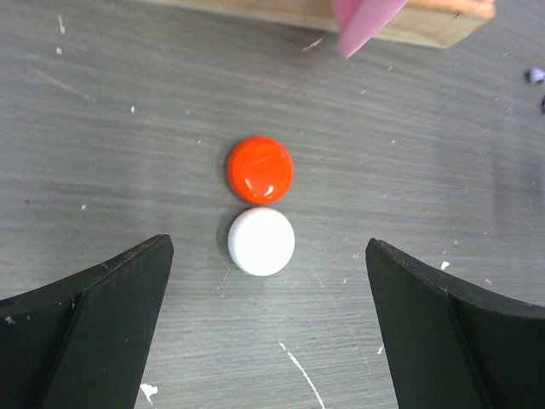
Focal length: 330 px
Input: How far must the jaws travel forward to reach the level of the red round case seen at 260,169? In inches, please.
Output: It's 3.5in.
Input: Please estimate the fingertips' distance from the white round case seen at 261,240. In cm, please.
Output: 8.5cm.
